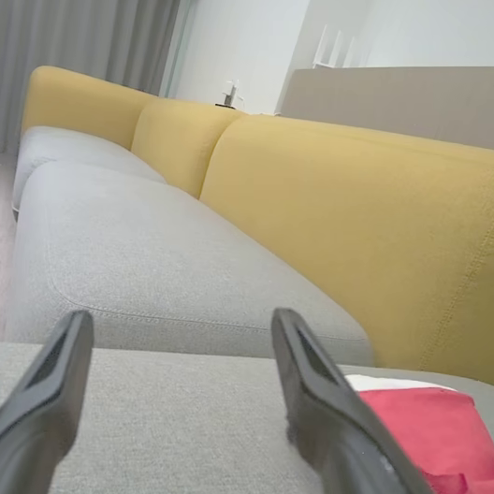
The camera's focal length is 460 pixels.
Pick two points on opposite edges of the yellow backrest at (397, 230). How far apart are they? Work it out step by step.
Real size: about 41.4 cm
Edge pixels: (374, 347), (416, 137)
Apparent size = sqrt((416 - 374)^2 + (347 - 137)^2) = 214 px
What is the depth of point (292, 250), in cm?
108.9
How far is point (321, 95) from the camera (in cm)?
160.9
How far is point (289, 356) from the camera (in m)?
0.093
